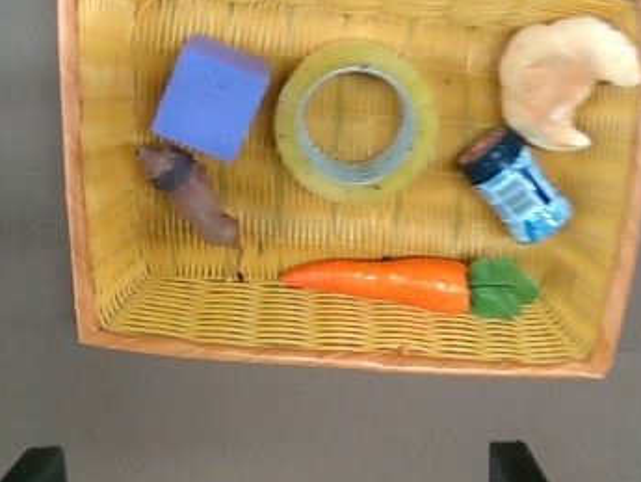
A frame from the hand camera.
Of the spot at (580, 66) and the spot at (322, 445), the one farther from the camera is the spot at (322, 445).
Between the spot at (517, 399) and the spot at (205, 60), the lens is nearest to the spot at (205, 60).
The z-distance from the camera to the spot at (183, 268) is 56.9 centimeters.
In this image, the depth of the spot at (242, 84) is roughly 46.5 centimeters.
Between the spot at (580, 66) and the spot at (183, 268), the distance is 32.8 centimeters.
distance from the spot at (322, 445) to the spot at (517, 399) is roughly 17.0 centimeters
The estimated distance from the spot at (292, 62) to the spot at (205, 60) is 8.1 centimeters.
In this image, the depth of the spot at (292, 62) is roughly 51.8 centimeters.
